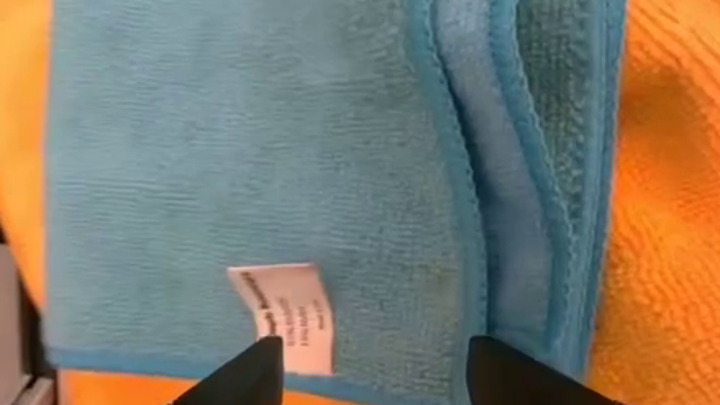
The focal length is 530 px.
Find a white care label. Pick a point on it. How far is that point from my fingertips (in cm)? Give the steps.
Where the fingertips would meet: at (382, 355), depth ≈ 10.9 cm
White care label: at (281, 315), depth ≈ 13.4 cm
Ahead = object depth - fingertip depth = 13.4 - 10.9 = 2.5 cm
Right of the fingertips ≈ -2.3 cm
Down from the fingertips ≈ -0.6 cm
Straight-line distance = √(ahead² + right² + down²) = √(2.5² + (-2.3)² + (-0.6)²) = 3.4 cm
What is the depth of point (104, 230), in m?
0.152
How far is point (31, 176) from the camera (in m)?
0.178
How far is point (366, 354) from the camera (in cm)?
12.7
